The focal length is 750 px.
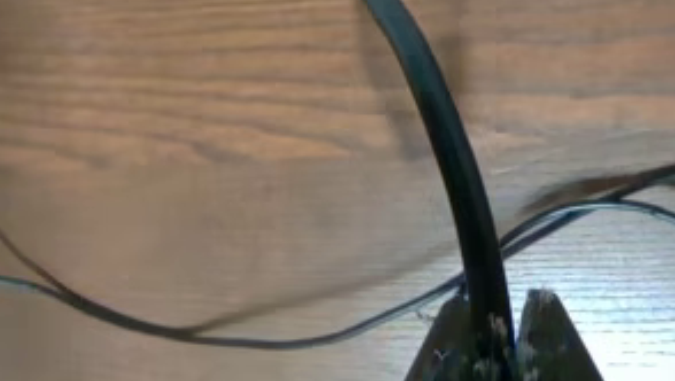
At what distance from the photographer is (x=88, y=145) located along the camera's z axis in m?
0.495

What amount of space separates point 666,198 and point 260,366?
9.79 inches

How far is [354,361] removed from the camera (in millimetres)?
424

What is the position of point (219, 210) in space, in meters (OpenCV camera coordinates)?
(-0.065, 0.010, 0.453)

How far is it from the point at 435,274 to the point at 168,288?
17.1 cm

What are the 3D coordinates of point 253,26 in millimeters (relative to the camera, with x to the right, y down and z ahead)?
(-45, -92, 424)

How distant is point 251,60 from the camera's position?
42.8 centimetres

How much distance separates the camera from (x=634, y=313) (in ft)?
1.127

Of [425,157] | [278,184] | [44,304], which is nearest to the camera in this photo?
[425,157]

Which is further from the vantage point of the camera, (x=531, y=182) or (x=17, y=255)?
(x=17, y=255)

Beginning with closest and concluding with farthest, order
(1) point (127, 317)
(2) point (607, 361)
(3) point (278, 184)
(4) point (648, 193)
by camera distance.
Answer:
(4) point (648, 193), (2) point (607, 361), (3) point (278, 184), (1) point (127, 317)

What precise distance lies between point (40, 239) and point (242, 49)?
0.195 m

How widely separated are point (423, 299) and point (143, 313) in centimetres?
18.5

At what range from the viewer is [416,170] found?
38.8cm

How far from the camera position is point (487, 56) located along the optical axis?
36.0 cm

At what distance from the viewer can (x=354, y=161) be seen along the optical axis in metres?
0.405

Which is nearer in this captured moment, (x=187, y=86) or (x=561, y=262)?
(x=561, y=262)

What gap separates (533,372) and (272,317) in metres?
0.377

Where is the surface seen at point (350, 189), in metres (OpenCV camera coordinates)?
(0.008, -0.001, 0.409)

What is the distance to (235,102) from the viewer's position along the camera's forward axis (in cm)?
43.7

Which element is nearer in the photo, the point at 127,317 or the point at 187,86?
the point at 187,86

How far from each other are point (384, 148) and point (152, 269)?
172 mm

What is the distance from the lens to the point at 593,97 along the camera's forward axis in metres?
0.337
